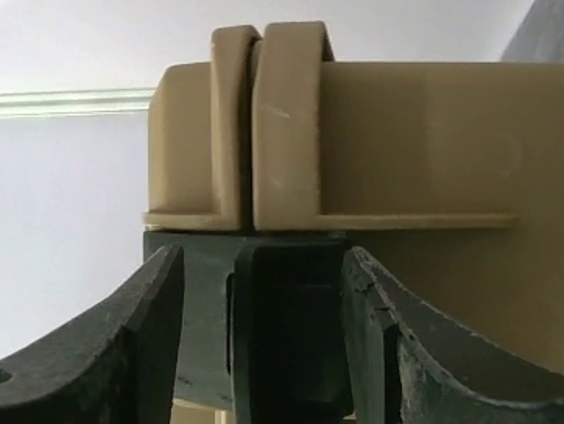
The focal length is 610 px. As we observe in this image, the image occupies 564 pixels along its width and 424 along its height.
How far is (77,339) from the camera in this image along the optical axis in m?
0.091

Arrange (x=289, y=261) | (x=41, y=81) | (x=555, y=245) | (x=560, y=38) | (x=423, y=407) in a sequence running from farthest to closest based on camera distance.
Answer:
1. (x=41, y=81)
2. (x=560, y=38)
3. (x=555, y=245)
4. (x=289, y=261)
5. (x=423, y=407)

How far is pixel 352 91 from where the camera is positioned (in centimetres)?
19.4

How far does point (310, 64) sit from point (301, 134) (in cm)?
2.4

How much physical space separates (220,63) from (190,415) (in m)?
0.111

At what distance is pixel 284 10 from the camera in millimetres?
612

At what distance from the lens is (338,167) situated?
0.192 metres

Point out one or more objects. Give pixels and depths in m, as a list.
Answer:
- black latch (295, 345): 0.159 m

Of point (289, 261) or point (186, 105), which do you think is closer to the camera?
point (289, 261)

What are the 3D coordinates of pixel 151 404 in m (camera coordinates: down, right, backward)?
(0.033, -0.022, -0.105)

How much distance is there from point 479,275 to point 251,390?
8.3cm

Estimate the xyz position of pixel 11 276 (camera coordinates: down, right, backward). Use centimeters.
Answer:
(9.5, -40.0, -89.6)

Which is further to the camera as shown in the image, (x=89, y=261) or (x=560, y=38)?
(x=89, y=261)

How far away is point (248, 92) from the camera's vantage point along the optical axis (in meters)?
0.189

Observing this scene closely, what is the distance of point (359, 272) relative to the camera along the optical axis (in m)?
0.127

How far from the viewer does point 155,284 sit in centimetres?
11.7

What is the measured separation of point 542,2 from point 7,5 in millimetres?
506

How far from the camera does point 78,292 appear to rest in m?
0.885
